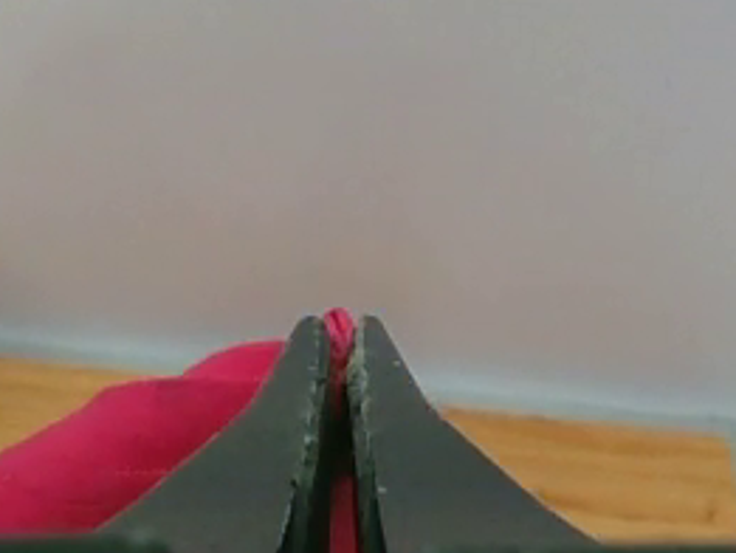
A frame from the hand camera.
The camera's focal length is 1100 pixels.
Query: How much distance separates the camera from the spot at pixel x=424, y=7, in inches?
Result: About 29.9 inches.
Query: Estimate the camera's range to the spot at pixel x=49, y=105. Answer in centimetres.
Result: 83.8 centimetres from the camera.
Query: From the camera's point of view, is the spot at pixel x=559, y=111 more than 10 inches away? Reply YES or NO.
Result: YES
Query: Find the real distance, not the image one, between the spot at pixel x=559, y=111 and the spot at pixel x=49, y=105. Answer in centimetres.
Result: ~39.0 centimetres
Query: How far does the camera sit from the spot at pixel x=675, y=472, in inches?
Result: 35.3 inches.
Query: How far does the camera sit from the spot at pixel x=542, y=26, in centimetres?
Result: 76.1 centimetres or so.
